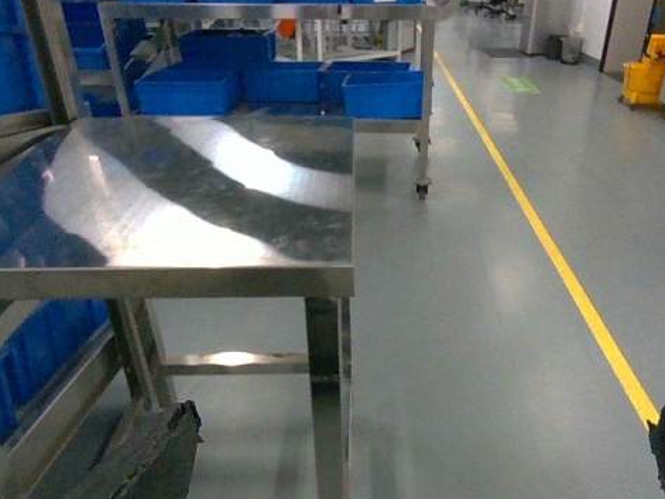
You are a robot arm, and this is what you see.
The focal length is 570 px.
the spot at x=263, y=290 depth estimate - 23 in.
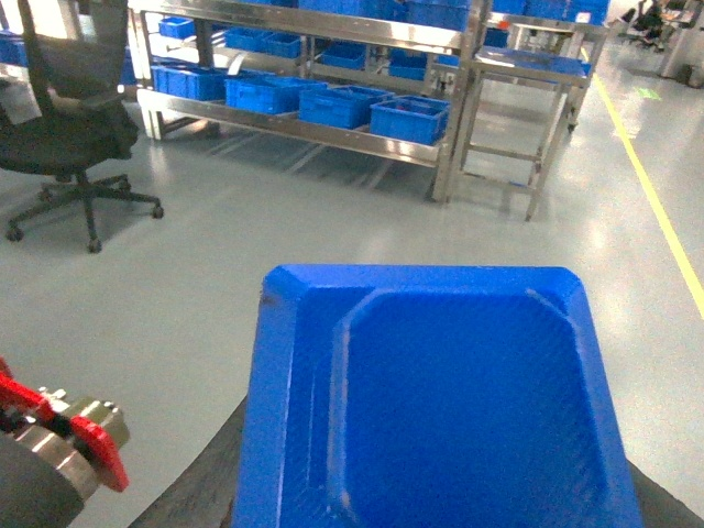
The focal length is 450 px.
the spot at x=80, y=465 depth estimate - 15 in.
